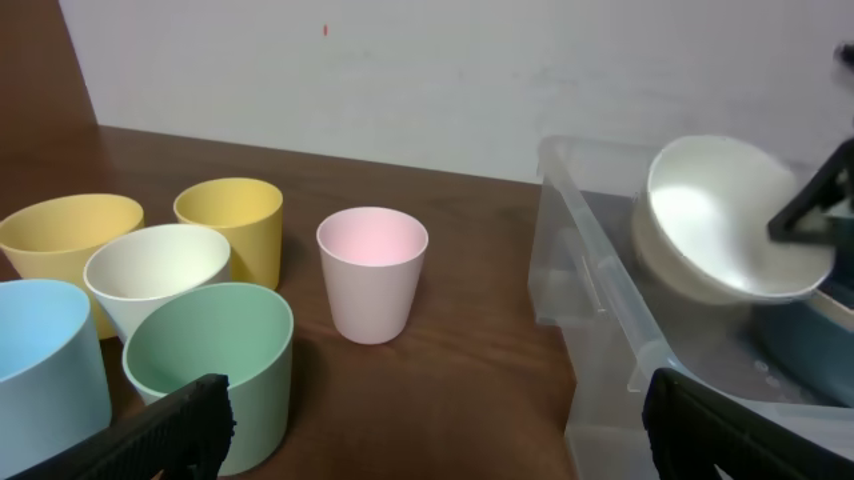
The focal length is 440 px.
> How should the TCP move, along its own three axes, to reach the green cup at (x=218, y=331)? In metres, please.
Move 0.124 m left, 0.087 m down and 0.133 m forward.
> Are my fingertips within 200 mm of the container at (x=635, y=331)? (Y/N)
Y
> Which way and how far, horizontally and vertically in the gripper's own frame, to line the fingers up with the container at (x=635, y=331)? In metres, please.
The sideways and vertical offset from the gripper's axis to the container at (x=635, y=331) is 0.081 m right and 0.034 m down.
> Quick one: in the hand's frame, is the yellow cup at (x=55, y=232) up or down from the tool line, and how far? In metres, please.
The gripper should go 0.056 m down.
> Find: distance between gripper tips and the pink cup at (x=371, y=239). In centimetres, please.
25.3 cm in a straight line.
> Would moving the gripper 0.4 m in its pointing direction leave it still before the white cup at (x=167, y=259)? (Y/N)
N
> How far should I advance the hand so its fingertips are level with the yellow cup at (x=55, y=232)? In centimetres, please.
Still 20.3 cm.
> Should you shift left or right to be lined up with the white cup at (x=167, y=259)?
My answer: left.
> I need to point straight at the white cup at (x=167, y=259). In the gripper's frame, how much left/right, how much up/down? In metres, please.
To line the gripper up with the white cup at (x=167, y=259) in its own frame, it should move 0.178 m left and 0.067 m down.
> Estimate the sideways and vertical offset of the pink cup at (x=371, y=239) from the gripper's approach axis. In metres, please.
The in-plane displacement from the gripper axis to the pink cup at (x=371, y=239) amounts to 0.046 m left and 0.077 m down.
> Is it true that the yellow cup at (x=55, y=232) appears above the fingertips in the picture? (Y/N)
Y.
